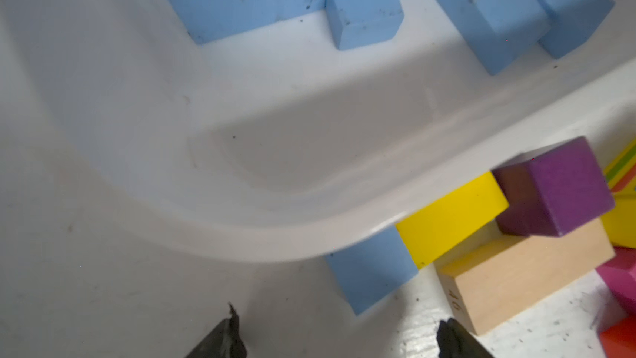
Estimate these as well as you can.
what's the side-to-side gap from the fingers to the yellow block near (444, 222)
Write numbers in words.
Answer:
right five centimetres
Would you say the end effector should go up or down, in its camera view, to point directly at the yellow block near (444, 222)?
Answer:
up
